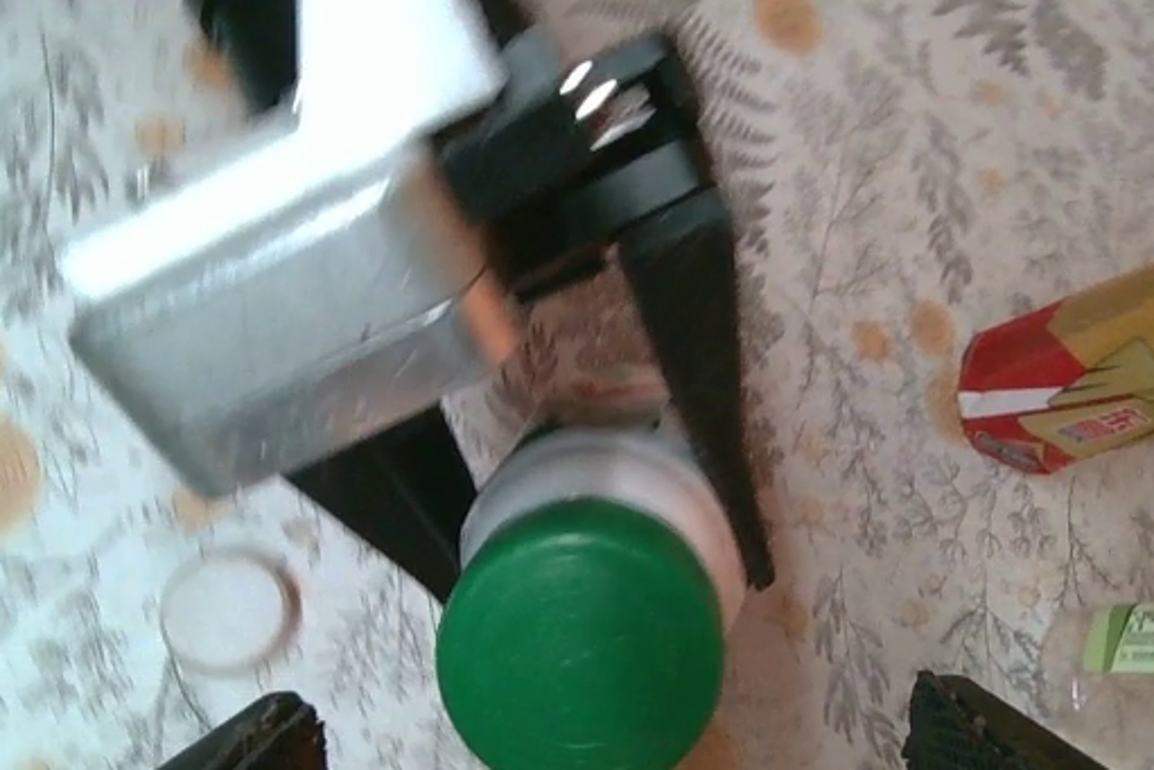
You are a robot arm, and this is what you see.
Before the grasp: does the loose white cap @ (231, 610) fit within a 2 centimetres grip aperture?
No.

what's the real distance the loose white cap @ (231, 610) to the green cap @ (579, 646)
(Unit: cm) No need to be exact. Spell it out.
Twenty-two centimetres.

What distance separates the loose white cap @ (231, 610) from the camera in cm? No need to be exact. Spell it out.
Twenty-nine centimetres.

